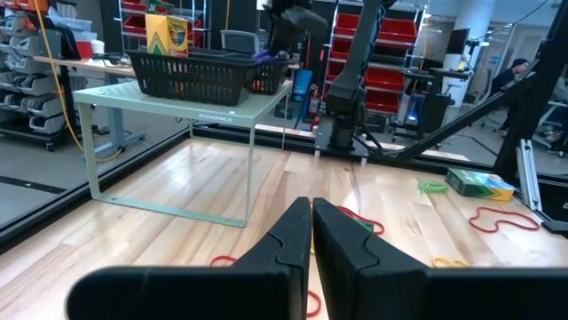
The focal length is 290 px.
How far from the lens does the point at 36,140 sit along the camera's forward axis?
7.637 feet

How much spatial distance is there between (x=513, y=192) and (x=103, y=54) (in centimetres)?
252.1

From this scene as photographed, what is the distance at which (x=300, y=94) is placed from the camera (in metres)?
3.523

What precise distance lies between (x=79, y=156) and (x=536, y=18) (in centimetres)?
542.3

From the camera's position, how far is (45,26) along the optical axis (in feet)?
6.350

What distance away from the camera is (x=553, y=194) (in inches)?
24.47

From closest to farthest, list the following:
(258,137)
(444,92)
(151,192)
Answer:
1. (151,192)
2. (258,137)
3. (444,92)

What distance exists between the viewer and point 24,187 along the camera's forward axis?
1.830 metres

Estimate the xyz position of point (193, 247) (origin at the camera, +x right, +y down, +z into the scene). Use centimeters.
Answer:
(-11.1, 10.1, 34.1)

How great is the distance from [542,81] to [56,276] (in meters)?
0.821

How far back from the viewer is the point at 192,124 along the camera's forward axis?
2.306 ft

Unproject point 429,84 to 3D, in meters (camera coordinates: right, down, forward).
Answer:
(1.715, -0.927, 3.413)

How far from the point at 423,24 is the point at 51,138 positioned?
14.205 ft

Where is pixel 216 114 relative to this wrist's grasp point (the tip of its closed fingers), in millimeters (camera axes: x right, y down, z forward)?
(-91, -75, 225)

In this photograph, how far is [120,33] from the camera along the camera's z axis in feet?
12.801

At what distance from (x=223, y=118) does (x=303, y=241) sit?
0.283 metres

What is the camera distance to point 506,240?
16.86 inches

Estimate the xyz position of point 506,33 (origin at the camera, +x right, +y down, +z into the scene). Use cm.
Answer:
(285.8, -167.8, 369.7)

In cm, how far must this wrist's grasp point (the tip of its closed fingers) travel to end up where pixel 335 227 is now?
3.1

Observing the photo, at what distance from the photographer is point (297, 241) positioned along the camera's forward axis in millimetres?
70

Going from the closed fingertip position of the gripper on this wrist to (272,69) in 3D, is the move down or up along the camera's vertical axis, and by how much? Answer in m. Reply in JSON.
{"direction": "up", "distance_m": 0.165}

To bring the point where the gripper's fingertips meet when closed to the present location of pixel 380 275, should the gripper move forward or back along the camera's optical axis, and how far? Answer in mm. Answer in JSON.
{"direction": "back", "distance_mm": 59}

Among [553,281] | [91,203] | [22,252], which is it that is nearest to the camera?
[553,281]

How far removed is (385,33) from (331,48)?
0.696m

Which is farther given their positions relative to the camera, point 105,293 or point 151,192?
point 151,192

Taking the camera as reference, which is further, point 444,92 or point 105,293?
point 444,92
